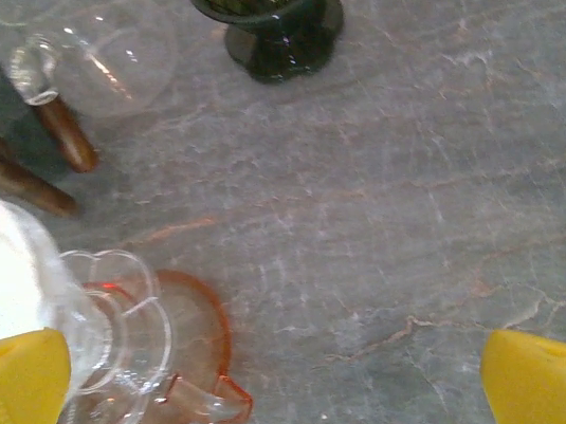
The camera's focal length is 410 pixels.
the depth at pixel (144, 289)? Report lengths in inches. Round it. Number only. -> 8
Now determine: pixel (128, 21) or pixel (476, 38), which is farther from the camera? -> pixel (128, 21)
What's the distance from my viewpoint to pixel (203, 169)? Report lengths in inches. Round it. Number only. -> 13
What's the camera's distance to pixel (507, 10)? Report lengths in inches. Round it. Number only. -> 12
How far does the camera sit from pixel (549, 309)? Report lengths in inches. Round it. Number only. -> 10
Let me know the depth of pixel (373, 174). Report lengths in inches. Round it. Number only. -> 11
